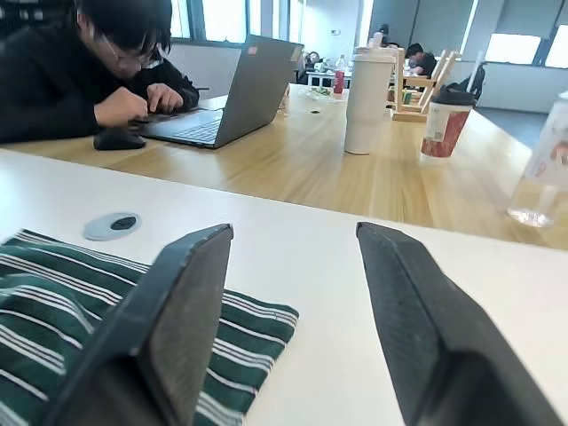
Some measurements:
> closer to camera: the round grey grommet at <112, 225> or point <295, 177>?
The round grey grommet at <112, 225>, it seems.
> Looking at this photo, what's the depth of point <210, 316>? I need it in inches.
Roughly 3.2 inches from the viewpoint.
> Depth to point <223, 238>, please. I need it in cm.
Estimated at 9.3 centimetres.
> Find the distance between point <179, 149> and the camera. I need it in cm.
It's about 58.6 centimetres away.
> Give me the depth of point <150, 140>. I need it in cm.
It's roughly 64.7 centimetres from the lens.
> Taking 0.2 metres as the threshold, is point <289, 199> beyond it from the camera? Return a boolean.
True
